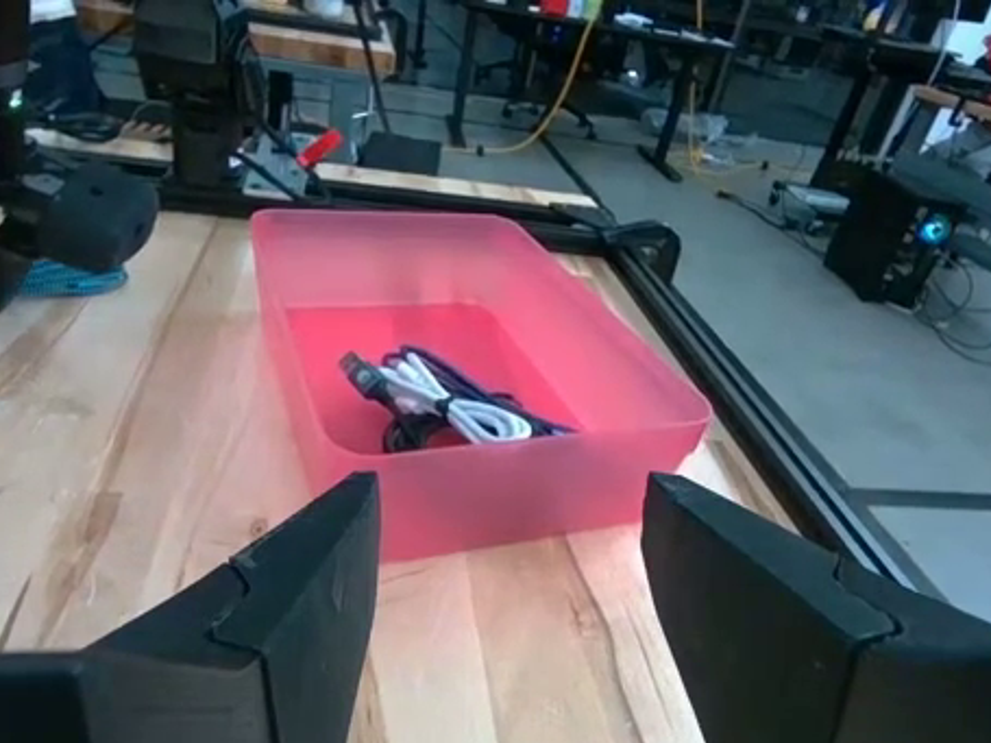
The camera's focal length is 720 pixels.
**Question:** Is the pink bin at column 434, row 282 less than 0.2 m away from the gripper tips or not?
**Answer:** No.

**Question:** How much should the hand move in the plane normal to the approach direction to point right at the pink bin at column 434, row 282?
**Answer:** Left: 0.030 m, then down: 0.052 m.

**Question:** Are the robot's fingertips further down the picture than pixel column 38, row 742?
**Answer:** No.

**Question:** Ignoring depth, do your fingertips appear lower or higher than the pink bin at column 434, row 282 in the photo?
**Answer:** Lower.

